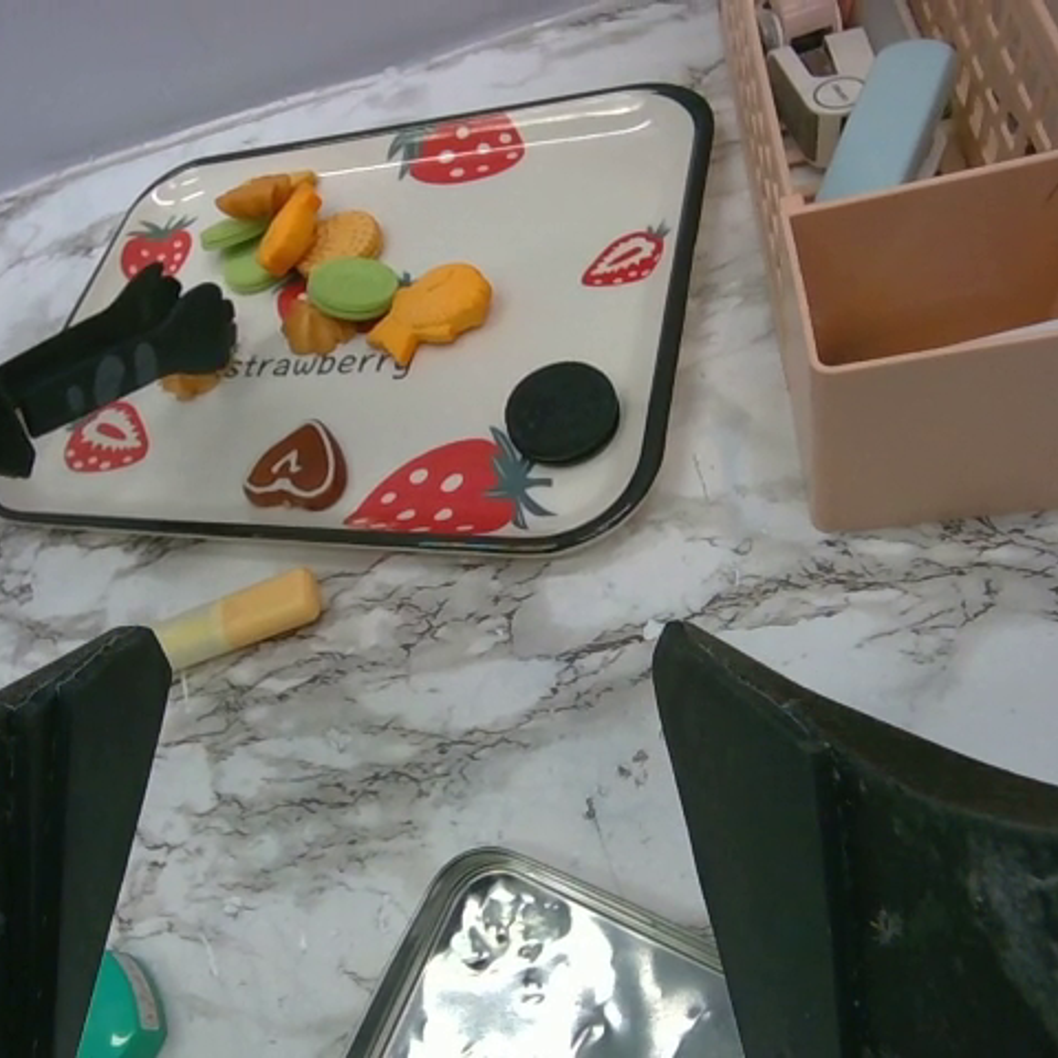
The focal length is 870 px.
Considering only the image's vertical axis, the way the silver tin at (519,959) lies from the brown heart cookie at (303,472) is down.
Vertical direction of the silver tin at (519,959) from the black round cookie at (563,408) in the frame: down
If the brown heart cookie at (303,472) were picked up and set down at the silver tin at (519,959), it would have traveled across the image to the right.
